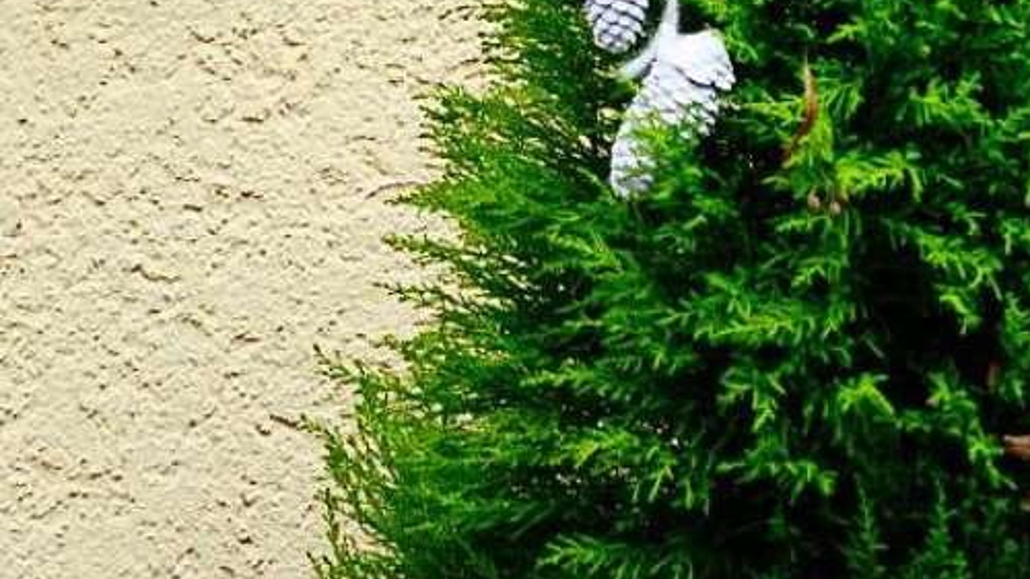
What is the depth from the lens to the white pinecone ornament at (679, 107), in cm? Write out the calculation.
Edge pixels: (706, 29), (643, 191)
True size parallel to the image plane ≈ 7.2 cm
Size in pixels = √((706 - 643)² + (191 - 29)²) = 174 px
Focal length ≈ 5840 px
Depth = focal length · true size / size in pixels = 5840 · 7.2 / 174 = 241.7 cm
